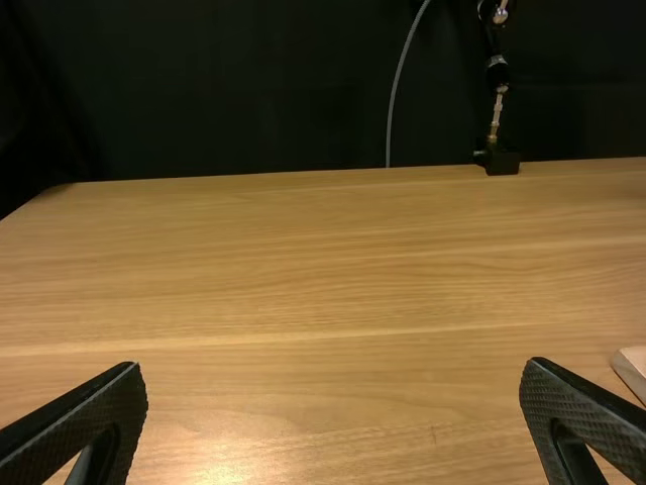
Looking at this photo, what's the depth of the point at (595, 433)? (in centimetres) Around 6.1 cm.
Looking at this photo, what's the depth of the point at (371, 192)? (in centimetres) Around 53.9 cm.
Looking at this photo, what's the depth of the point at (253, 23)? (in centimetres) Around 58.8 cm.
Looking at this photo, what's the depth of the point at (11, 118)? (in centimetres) Around 50.5 cm.
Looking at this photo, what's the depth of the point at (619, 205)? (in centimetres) Around 48.2 cm.
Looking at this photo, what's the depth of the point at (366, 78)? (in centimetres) Around 63.6 cm.
